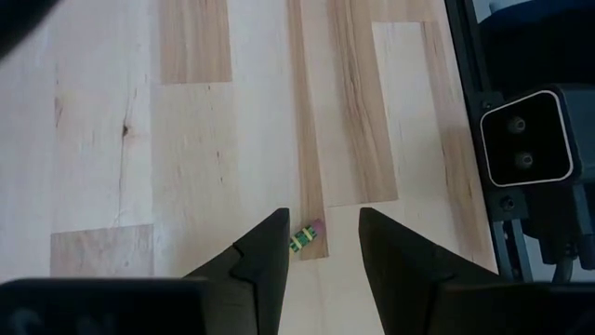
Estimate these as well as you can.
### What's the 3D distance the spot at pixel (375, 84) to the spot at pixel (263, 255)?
Looks like 14.3 cm.

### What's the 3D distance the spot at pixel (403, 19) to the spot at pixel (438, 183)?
Looks like 10.7 cm.

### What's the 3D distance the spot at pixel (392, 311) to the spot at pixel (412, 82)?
Looks like 14.7 cm.

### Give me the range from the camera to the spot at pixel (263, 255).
About 6.9 cm from the camera.

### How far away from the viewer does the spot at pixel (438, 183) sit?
I'd estimate 17.5 cm.

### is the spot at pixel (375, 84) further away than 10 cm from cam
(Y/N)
Y

